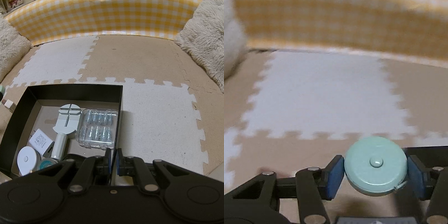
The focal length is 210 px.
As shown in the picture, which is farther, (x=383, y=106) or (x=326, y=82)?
(x=326, y=82)

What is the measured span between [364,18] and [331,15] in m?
0.081

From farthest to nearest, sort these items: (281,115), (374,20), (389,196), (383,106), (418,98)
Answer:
1. (374,20)
2. (418,98)
3. (383,106)
4. (281,115)
5. (389,196)

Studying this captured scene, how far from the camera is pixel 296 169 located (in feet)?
0.872

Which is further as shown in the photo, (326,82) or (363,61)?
(363,61)

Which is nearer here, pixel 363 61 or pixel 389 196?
pixel 389 196

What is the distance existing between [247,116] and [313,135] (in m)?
0.121

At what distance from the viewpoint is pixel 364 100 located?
0.398 meters

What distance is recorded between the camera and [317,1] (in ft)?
1.413

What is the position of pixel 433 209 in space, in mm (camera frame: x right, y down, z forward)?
(33, 35, 63)

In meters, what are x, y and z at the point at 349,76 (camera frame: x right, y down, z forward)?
(0.029, -0.081, 0.462)

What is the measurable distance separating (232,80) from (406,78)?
0.408m

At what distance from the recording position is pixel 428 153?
0.764ft

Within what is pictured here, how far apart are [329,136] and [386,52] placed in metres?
0.347

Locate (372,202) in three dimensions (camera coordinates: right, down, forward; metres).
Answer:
(0.042, 0.112, 0.237)

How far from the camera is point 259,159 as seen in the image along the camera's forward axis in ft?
0.888

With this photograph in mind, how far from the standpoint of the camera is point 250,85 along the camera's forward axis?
1.301ft

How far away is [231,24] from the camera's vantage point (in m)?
0.371

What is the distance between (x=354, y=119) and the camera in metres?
0.353

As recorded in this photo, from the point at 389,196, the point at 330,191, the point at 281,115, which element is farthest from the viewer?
the point at 281,115

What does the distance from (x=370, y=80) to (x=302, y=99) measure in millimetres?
164

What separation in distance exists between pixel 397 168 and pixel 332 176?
0.044 m

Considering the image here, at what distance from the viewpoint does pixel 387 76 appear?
48.4 cm
